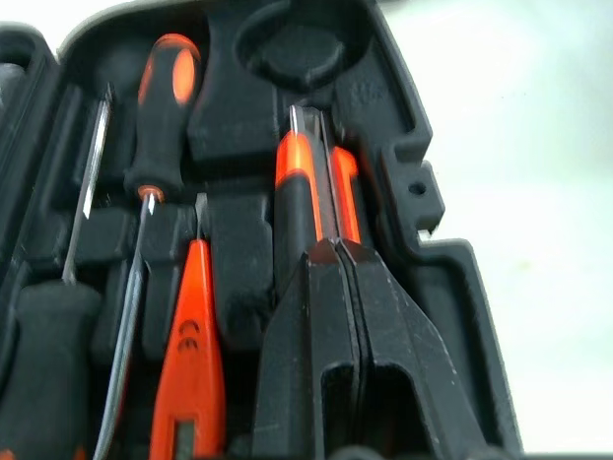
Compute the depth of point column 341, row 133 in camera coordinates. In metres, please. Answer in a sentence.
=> Point column 341, row 133 lies at roughly 0.139 m from the camera.
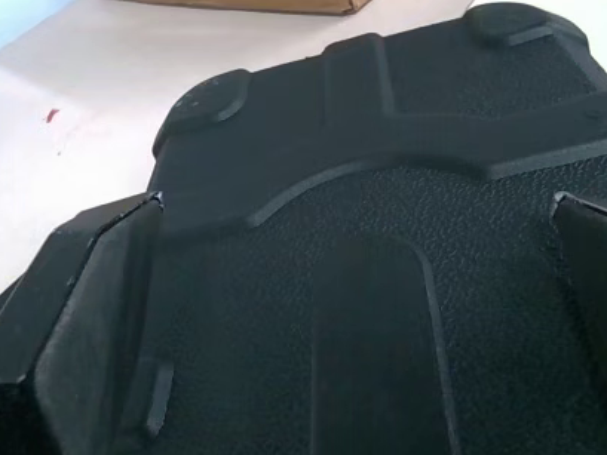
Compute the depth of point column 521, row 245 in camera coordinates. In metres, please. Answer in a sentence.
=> Point column 521, row 245 lies at roughly 0.099 m from the camera.
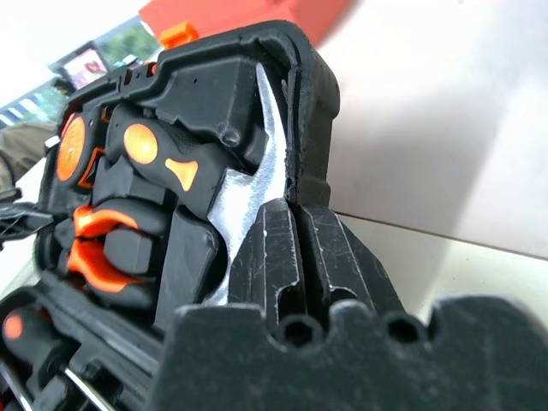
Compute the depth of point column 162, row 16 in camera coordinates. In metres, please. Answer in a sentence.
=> Point column 162, row 16 lies at roughly 0.380 m from the camera.
